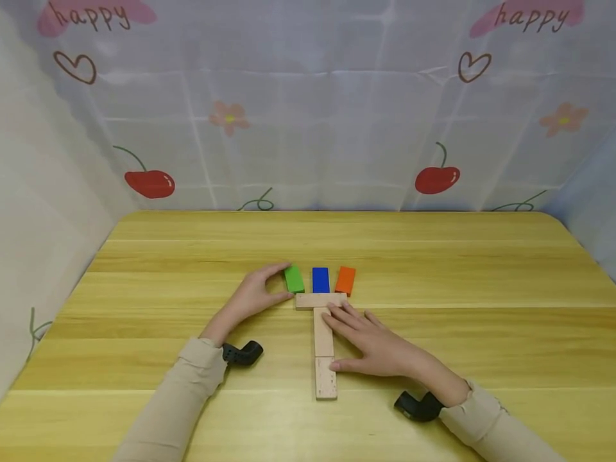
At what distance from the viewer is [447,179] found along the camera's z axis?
2.161 ft

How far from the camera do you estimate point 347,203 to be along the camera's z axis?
70.1cm

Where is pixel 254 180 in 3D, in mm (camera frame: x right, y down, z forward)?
(-114, -120, 654)

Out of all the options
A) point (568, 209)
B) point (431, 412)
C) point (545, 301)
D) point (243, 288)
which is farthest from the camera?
point (568, 209)

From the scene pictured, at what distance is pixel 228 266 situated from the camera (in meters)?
0.601

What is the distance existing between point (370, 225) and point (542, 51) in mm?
428

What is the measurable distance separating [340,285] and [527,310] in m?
0.324

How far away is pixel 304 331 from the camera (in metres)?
0.495

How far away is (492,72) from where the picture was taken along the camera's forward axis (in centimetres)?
49.5

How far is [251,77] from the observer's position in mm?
490

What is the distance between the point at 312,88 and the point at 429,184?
0.340 m

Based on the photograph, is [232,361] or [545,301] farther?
[545,301]

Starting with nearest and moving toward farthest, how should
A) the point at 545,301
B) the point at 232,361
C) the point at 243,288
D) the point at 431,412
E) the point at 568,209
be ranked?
1. the point at 431,412
2. the point at 232,361
3. the point at 243,288
4. the point at 545,301
5. the point at 568,209

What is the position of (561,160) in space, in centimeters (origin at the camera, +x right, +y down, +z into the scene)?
(51.6, -15.8, 61.9)

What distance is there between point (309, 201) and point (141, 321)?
415mm

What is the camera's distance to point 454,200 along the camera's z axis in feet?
2.303

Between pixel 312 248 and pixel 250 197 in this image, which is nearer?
pixel 312 248

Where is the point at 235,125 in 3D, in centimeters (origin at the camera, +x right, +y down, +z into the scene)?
(-13.1, -21.2, 55.5)

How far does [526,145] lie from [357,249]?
1.315ft

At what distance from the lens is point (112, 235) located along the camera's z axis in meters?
0.652

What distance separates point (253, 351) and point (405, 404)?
0.727ft

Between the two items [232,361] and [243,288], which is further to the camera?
[243,288]

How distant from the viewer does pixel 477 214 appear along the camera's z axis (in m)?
0.714
